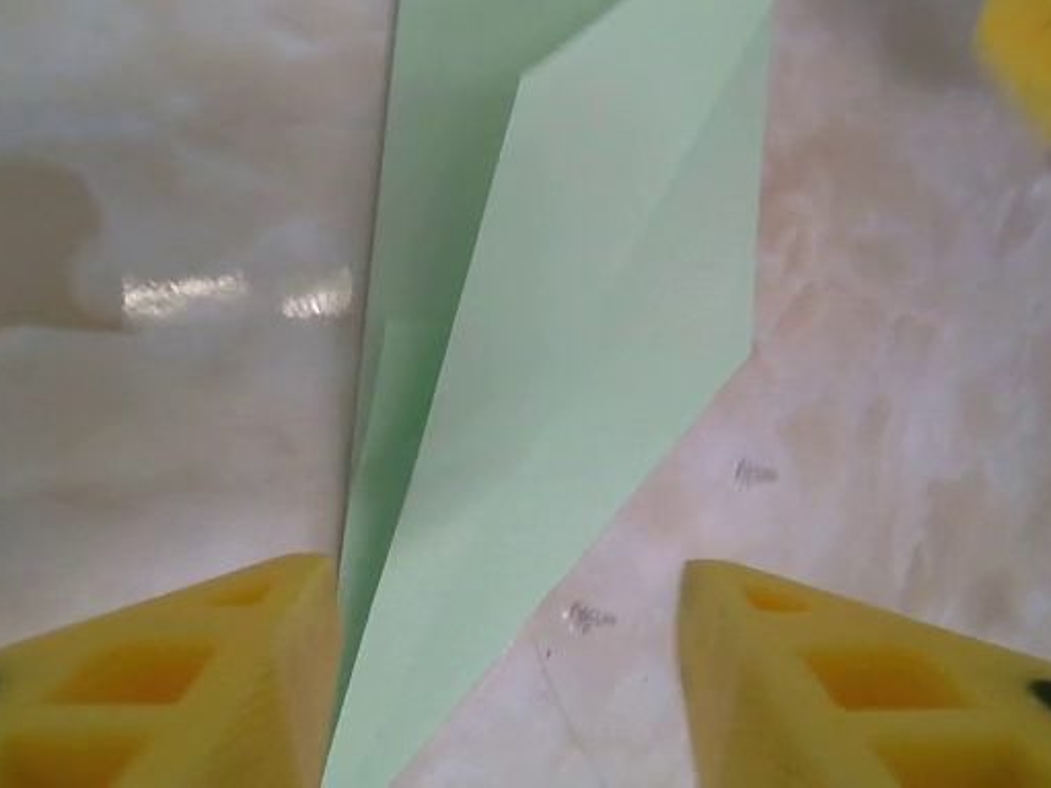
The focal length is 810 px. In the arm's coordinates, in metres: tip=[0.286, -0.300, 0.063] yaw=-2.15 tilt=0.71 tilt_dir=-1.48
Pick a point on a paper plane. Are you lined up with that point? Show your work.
Paper plane: pixel (578, 274)
Going straight down, the gripper lands at: (334, 492)
Error right in the picture ≈ 0.051 m
Error up in the picture ≈ 0.037 m
Picture right, in the arm's axes = (cos(yaw), sin(yaw)) = (cos(-2.15), sin(-2.15)) = (-0.547, -0.837)
Picture up, in the arm's axes = (-sin(yaw), cos(yaw)) = (0.837, -0.547)
Move = error right * picture right + error up * picture up = 0.051 * (-0.547, -0.837) + 0.037 * (0.837, -0.547) = (0.003, -0.063) m
Target = tip + move = (0.286, -0.300) + (0.003, -0.063) = (0.289, -0.363) m
Length of the move = sqrt(0.003^2 + (-0.063)^2) = 0.063 m
Lined up (within 0.02 m)? 0.063 >= 0.02, so no
